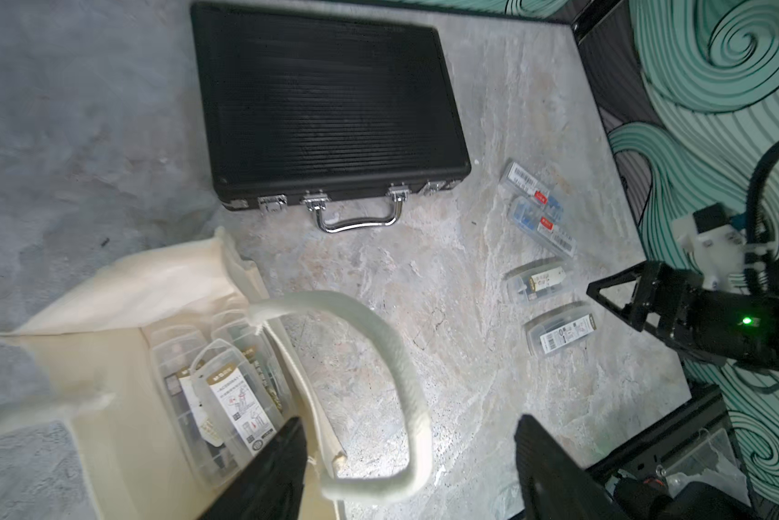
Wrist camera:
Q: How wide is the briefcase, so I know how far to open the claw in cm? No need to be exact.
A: 30 centimetres
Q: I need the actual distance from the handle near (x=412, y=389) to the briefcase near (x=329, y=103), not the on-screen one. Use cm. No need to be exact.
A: 33 centimetres
